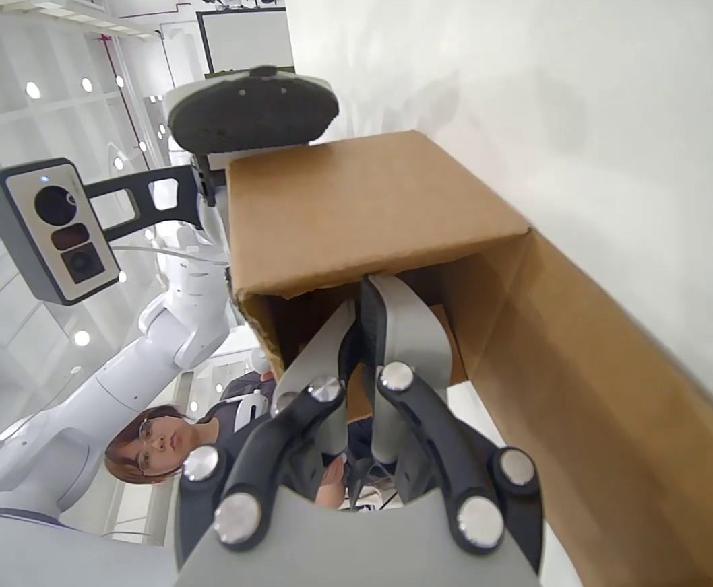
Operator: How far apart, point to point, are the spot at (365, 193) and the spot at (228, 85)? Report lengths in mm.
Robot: 50 mm
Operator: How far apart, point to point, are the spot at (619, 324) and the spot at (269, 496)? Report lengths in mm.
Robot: 80 mm
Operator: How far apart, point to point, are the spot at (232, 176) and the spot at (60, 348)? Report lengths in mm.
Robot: 5748 mm
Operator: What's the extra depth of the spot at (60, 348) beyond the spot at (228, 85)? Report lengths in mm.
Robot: 4131 mm
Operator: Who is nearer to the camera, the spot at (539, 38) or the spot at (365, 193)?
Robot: The spot at (539, 38)
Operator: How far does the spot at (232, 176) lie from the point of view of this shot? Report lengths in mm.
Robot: 118 mm
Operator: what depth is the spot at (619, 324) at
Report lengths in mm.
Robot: 63 mm
